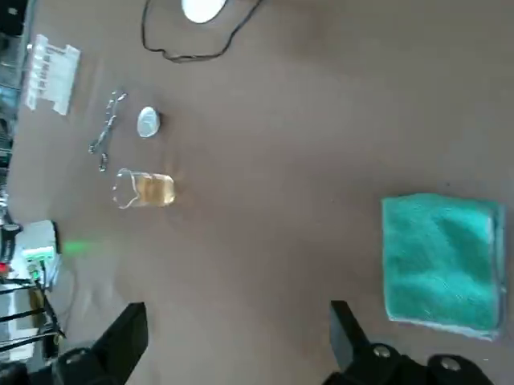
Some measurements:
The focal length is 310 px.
- Is the green cloth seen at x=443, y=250 less than 50 cm away from the gripper tips or not?
- Yes.
